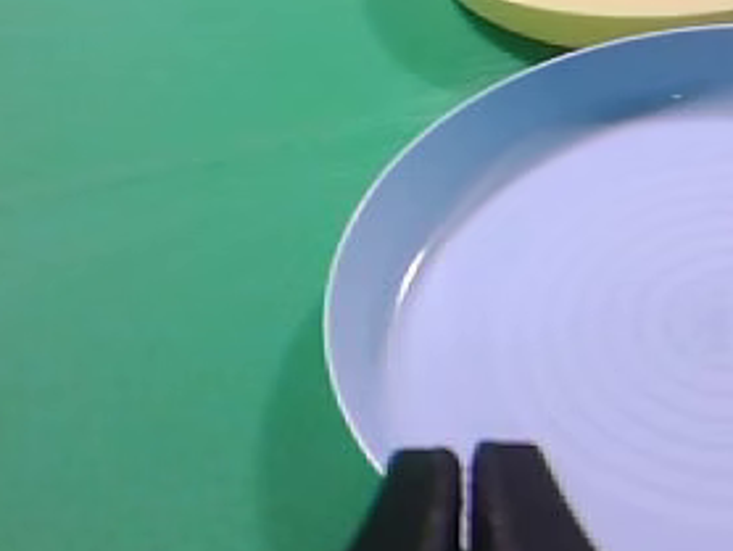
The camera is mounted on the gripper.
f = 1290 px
[request] Tell me the distance from the viewpoint to point (206, 19). In cm, please. Answer in JSON.
[reply] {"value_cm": 47.6}
[request] If I'm looking through this camera, how far away is point (288, 465), in cm? Answer in JSON.
[reply] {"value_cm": 31.4}
[request] Estimate the distance that separates point (322, 291) and point (83, 346). In cm, please. Answer in JSON.
[reply] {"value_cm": 6.6}
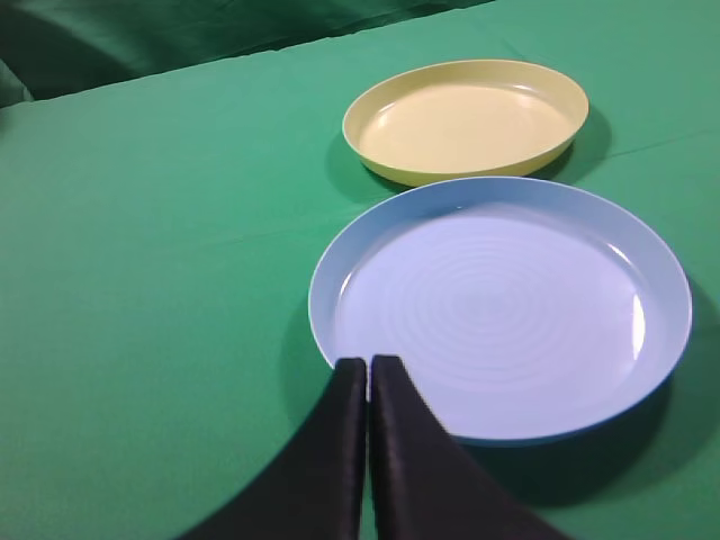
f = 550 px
[request] Tell me the distance from the viewpoint to point (640, 69). In cm, please. Answer in JSON.
[reply] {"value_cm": 51.4}
[request] If I'm looking through this camera, how far away is point (516, 305), in cm? Answer in JSON.
[reply] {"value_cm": 31.2}
[request] Estimate the distance that separates point (640, 69) and point (516, 305). In cm, please. Answer in JSON.
[reply] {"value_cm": 33.0}
